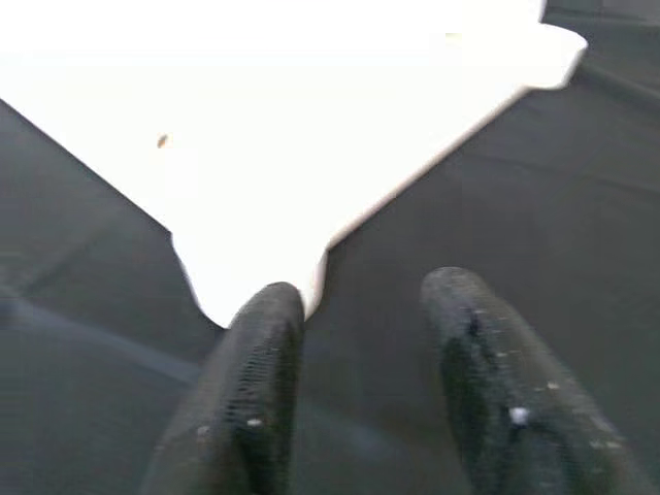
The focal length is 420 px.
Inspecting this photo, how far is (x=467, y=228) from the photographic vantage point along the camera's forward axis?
20.0 centimetres

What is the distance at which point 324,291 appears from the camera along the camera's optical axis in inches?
6.59

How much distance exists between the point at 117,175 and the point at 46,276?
54mm

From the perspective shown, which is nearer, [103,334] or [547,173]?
[103,334]

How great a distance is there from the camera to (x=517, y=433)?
0.06m

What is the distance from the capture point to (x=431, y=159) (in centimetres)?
22.1

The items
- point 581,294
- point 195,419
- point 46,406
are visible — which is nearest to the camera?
point 195,419

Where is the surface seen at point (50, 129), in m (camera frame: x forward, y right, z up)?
(0.218, -0.146, 0.060)

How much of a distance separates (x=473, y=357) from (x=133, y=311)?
0.450 feet

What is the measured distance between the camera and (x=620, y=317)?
0.560 feet

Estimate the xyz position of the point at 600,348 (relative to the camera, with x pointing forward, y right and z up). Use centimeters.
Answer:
(16.0, 10.4, -4.0)

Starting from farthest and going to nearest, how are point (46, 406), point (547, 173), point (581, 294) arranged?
1. point (547, 173)
2. point (581, 294)
3. point (46, 406)

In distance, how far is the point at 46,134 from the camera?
0.718ft

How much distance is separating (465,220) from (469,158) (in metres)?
0.05

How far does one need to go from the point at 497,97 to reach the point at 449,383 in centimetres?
22.7

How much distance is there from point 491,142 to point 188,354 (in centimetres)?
20.0

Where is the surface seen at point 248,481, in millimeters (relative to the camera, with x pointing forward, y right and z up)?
(62, -12, -35)

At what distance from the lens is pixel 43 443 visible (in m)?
0.13

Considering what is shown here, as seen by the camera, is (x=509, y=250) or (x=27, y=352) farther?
(x=509, y=250)

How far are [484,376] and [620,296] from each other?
14.9cm

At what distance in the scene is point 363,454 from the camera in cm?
11.7

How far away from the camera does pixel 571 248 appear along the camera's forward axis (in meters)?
0.20

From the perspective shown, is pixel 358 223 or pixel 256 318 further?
pixel 358 223
